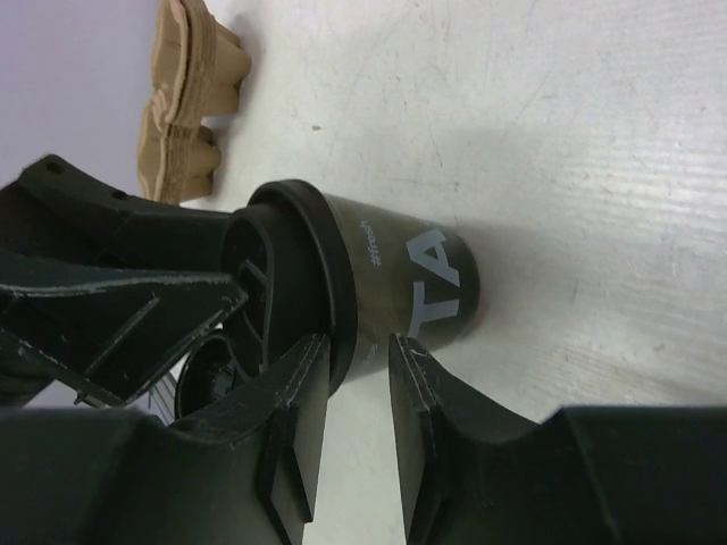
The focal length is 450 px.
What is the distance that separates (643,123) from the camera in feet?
0.521

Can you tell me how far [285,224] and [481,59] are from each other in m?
0.134

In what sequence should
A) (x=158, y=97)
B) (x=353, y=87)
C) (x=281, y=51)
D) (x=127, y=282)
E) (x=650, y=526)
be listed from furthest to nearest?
(x=158, y=97), (x=281, y=51), (x=353, y=87), (x=127, y=282), (x=650, y=526)

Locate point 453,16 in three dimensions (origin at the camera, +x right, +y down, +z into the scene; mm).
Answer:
(47, -130, 227)

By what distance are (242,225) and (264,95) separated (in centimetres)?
27.0

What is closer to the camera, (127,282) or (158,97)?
(127,282)

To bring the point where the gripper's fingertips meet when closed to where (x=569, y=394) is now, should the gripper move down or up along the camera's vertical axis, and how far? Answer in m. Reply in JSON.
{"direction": "down", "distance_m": 0.031}

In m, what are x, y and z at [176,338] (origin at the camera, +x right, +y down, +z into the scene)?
(-0.078, 0.029, 0.190)

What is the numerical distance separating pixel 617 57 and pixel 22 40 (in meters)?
0.663

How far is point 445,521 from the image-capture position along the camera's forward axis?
7.0cm

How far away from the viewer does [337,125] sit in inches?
12.10

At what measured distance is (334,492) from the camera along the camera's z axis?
1.038ft

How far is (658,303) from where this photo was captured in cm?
15.5

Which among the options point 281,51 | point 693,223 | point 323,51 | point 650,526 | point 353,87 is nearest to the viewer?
point 650,526

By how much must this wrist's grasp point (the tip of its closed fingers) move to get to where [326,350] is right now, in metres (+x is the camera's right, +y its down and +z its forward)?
(-0.008, 0.006, -0.007)

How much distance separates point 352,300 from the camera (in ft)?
0.486

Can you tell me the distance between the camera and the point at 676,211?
151 mm

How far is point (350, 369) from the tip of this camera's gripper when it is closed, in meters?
0.018

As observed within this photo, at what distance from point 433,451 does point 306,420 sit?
0.039 metres

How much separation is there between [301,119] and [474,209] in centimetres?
18.5

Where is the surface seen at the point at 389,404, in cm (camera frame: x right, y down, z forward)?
(1.7, 8.0, 26.7)

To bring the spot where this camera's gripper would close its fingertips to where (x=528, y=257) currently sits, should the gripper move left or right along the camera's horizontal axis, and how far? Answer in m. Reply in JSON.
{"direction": "right", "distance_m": 0.076}

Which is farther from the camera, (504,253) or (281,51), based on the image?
(281,51)

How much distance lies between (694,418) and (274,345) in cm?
12.4

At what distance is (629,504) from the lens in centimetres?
2.9

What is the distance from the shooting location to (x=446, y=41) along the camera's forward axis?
230mm

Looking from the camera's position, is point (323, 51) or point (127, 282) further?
point (323, 51)
